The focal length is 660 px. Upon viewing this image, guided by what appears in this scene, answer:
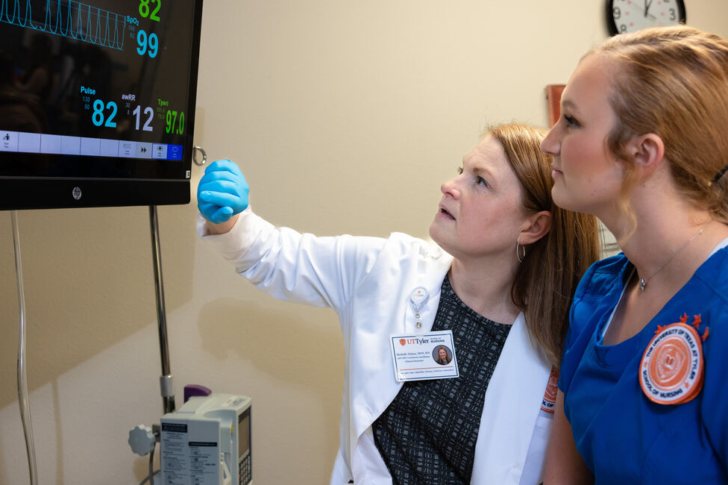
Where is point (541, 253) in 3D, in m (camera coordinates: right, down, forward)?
(0.40, 0.02, 1.48)

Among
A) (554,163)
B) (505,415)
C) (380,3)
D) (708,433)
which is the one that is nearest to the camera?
(708,433)

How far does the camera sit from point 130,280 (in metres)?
1.72

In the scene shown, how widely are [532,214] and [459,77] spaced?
773 mm

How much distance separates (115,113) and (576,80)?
0.82m

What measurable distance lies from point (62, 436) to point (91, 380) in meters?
0.15

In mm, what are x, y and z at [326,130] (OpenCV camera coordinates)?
(-110, -326, 1905)

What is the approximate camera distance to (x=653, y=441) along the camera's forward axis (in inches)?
37.2

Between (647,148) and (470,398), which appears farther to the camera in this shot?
(470,398)

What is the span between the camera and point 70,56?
1090mm

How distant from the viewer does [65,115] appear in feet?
3.60

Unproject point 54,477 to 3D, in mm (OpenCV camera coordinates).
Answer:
(-782, 591, 1653)

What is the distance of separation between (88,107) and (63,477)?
40.3 inches

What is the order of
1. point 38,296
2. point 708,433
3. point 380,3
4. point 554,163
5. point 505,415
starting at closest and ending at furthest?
point 708,433 < point 554,163 < point 505,415 < point 38,296 < point 380,3

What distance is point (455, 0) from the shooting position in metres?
2.04

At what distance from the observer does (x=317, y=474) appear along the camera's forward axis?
1968 mm

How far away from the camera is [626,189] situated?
101 centimetres

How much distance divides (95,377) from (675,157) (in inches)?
56.9

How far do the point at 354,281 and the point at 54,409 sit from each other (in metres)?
0.83

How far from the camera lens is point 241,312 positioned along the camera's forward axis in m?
1.86

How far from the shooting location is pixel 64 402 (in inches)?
65.3

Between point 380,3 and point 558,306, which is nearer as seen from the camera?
point 558,306
